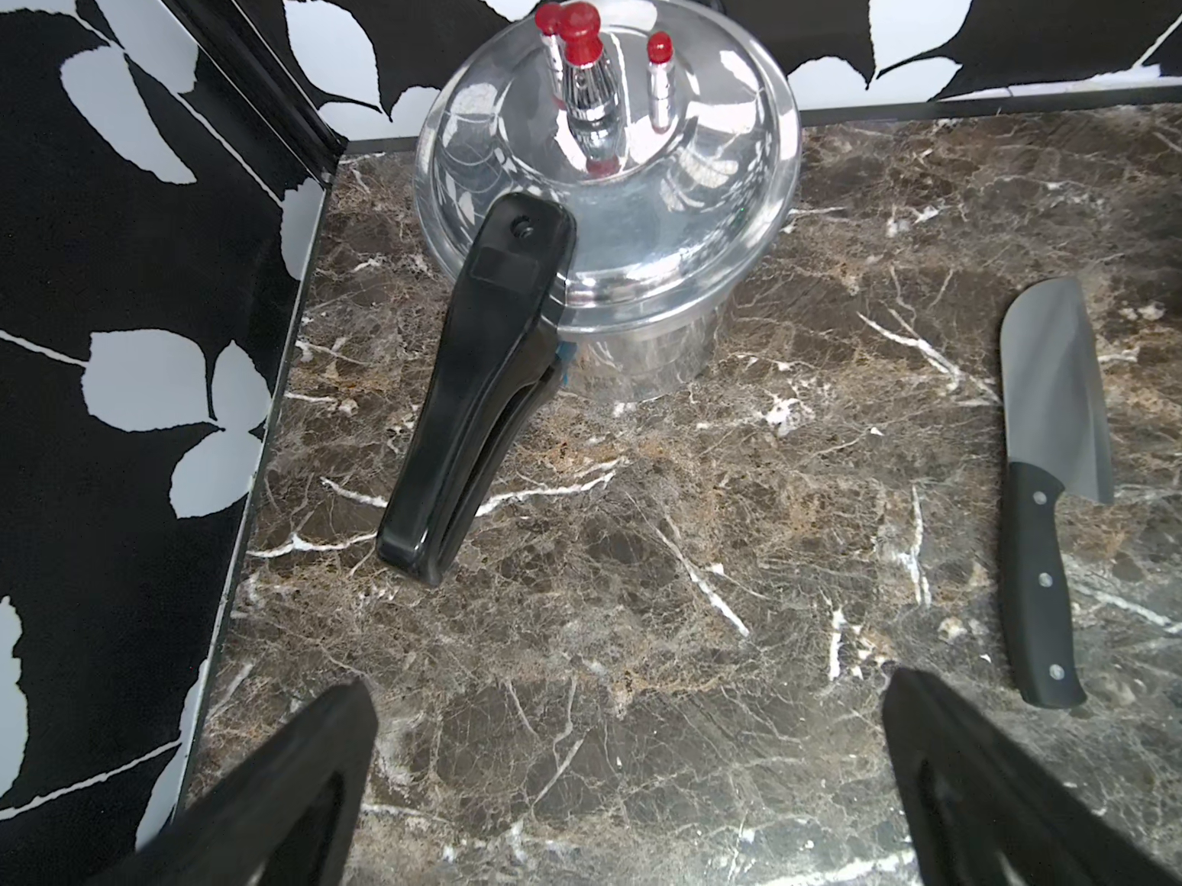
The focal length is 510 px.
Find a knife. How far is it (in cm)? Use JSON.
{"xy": [1057, 430], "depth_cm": 34.4}
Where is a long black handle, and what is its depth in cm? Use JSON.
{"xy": [1031, 585], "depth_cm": 30.5}
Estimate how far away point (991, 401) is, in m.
0.358
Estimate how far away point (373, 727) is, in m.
0.099
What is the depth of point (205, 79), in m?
0.405
